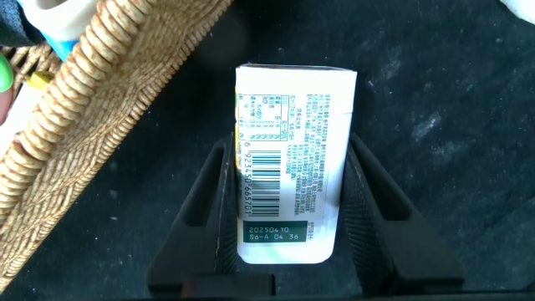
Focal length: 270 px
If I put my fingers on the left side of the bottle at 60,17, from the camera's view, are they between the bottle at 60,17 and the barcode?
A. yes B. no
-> B
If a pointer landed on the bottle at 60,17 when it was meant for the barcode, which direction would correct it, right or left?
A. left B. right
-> B
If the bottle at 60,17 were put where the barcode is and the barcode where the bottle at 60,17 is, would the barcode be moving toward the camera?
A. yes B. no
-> A
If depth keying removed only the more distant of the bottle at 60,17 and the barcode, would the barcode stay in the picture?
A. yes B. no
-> B
